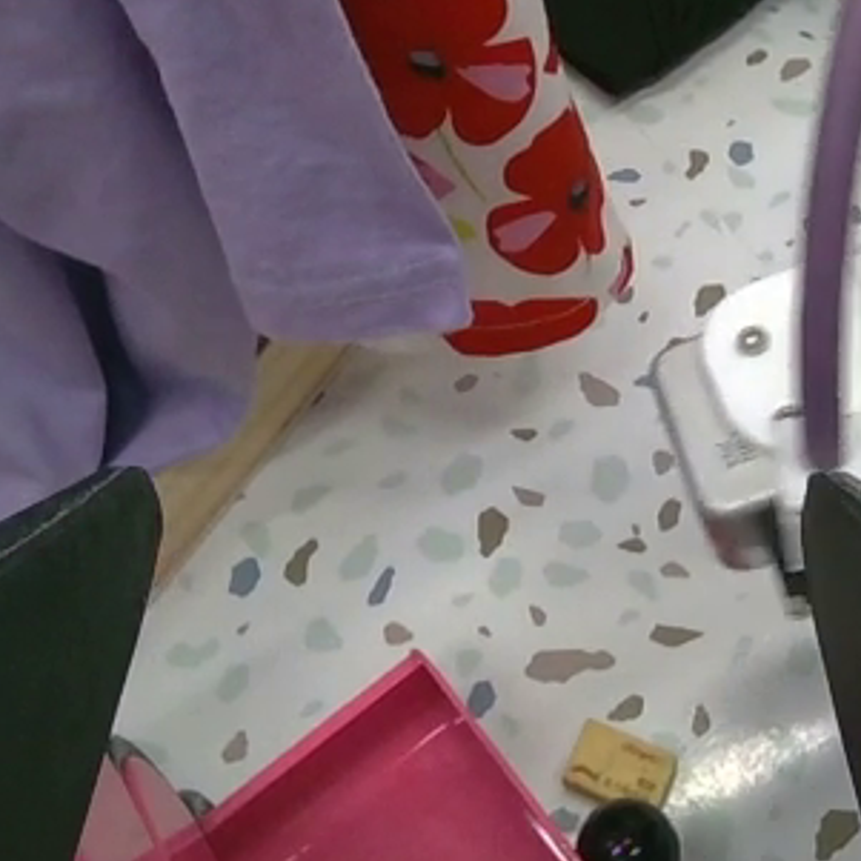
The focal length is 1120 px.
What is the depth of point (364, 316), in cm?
27.3
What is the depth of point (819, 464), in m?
0.18
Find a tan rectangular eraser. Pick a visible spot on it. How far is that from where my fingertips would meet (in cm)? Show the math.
Where the fingertips would meet: at (477, 500), depth ≈ 14.8 cm
Tan rectangular eraser: at (613, 765), depth ≈ 35.8 cm
Forward = object depth − fingertip depth = 35.8 − 14.8 = 21.0 cm
Right of the fingertips ≈ 3.2 cm
Down from the fingertips ≈ 12.1 cm
Distance = √(forward² + right² + down²) = √(21.0² + 3.2² + 12.1²) = 24.4 cm
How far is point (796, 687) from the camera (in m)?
0.38
